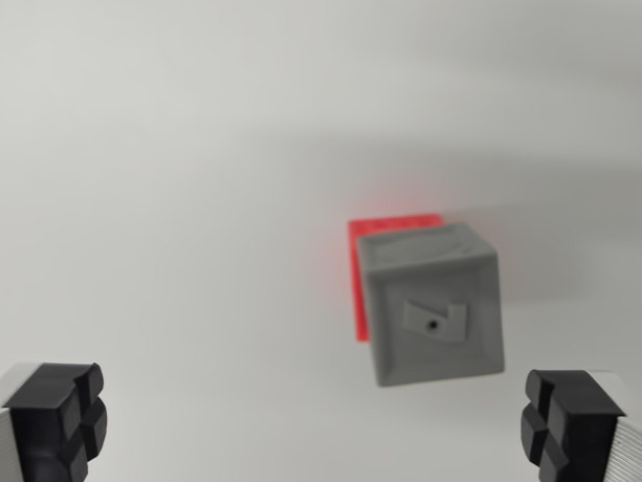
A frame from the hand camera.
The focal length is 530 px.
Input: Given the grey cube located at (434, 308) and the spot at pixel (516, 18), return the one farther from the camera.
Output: The spot at pixel (516, 18), by depth.
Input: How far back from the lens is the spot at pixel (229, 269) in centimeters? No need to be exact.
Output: Its depth is about 33 centimetres.
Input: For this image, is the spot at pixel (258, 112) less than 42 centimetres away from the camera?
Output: yes
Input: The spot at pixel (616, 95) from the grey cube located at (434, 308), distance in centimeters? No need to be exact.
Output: Roughly 18 centimetres.
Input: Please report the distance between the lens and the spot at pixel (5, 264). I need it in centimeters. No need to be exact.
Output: Looks like 33 centimetres.
